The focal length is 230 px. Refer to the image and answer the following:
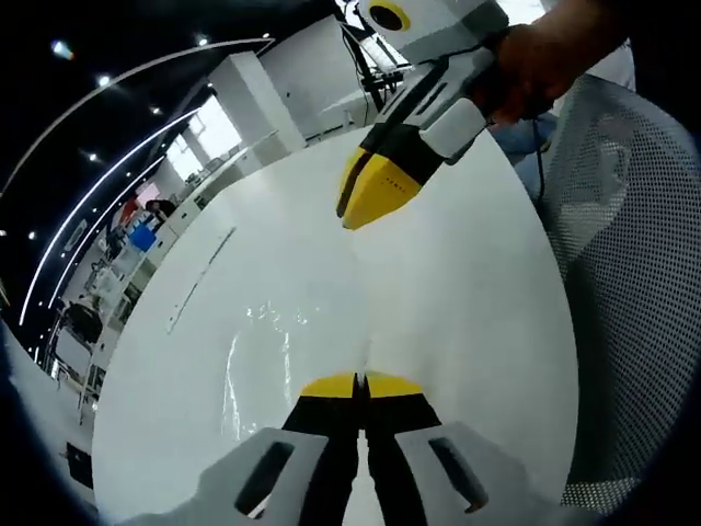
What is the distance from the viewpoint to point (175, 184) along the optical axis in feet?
13.779

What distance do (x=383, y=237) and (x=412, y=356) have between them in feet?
0.478

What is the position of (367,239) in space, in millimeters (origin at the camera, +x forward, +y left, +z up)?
(277, -13, 30)

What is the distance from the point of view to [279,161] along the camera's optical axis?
32.86 inches

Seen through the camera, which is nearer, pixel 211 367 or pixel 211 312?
pixel 211 367

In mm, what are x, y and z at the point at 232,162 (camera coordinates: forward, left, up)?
(2445, 1579, 1294)

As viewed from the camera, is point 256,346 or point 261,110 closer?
point 256,346

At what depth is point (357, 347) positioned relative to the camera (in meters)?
0.187

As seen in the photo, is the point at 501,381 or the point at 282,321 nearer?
the point at 501,381

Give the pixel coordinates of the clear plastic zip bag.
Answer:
(278, 345)

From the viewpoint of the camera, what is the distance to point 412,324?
18.2 centimetres

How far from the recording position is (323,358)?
192 millimetres

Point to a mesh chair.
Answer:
[624,252]

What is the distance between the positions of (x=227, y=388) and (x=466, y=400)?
0.239m

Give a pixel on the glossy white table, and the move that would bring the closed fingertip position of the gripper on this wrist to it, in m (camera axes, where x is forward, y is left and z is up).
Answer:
[461, 285], offset (0.062, -0.093, 0.032)

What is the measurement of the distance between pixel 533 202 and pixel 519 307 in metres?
0.155

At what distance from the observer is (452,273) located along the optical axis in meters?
0.197

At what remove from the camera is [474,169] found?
0.949ft

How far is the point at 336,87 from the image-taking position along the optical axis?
10.662 ft

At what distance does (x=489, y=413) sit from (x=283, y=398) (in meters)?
0.169
